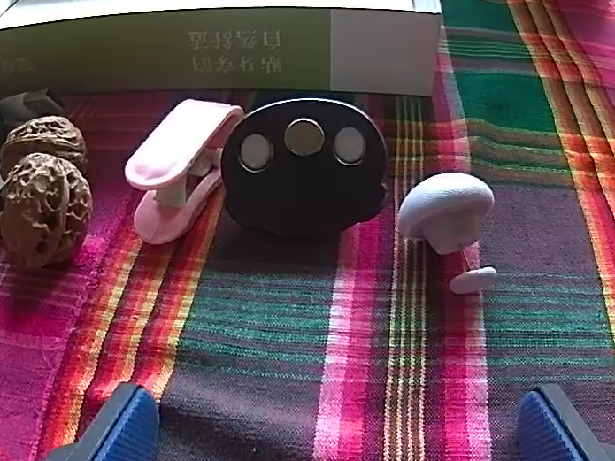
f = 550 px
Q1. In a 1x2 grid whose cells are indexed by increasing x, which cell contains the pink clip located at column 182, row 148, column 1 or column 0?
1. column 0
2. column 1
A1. 1. column 0

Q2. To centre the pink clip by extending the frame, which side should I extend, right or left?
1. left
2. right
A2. 1. left

